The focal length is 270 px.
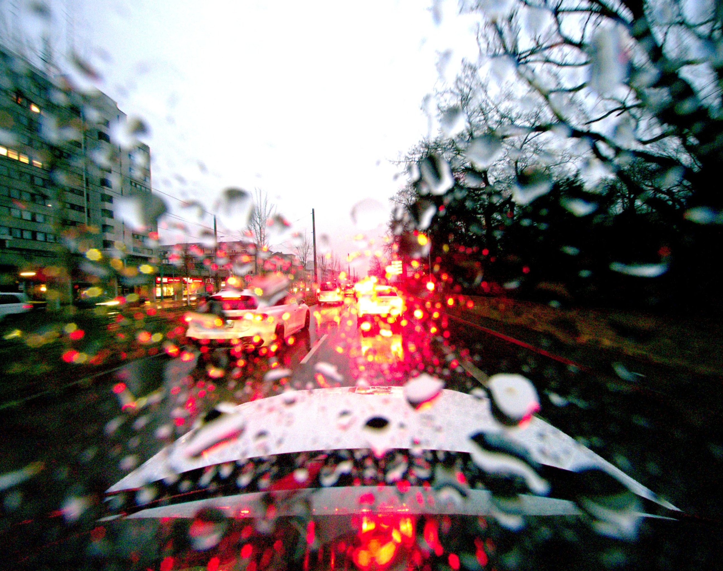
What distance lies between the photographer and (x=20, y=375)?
4.59 meters

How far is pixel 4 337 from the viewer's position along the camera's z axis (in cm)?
911

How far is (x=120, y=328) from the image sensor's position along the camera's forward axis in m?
10.2

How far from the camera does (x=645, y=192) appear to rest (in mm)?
6841

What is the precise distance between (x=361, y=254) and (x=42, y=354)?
41.8 meters

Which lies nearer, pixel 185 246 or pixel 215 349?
pixel 215 349

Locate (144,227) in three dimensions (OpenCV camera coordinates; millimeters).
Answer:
(-50728, -12633, 61799)

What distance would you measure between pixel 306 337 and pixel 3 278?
158 feet

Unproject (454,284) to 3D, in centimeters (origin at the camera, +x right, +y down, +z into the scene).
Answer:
(585, 5, 1792)

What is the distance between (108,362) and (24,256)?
39533 mm

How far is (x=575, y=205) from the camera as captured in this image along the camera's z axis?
884cm

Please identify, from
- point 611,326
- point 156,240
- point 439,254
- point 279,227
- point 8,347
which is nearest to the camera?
point 611,326

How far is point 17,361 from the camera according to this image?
18.4 feet

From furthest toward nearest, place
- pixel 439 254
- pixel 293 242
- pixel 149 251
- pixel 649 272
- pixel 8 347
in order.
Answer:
pixel 149 251 > pixel 293 242 > pixel 439 254 > pixel 8 347 > pixel 649 272

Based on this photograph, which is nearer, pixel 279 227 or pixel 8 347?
pixel 8 347

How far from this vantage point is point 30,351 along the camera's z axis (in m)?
6.44

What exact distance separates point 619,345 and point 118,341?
1198cm

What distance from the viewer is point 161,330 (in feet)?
31.6

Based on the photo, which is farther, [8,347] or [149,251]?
[149,251]

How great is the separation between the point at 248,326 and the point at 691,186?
11.8 m

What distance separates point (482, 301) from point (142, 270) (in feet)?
171

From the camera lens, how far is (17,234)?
40.2m

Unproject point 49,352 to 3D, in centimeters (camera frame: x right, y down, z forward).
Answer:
(-752, 160, 642)
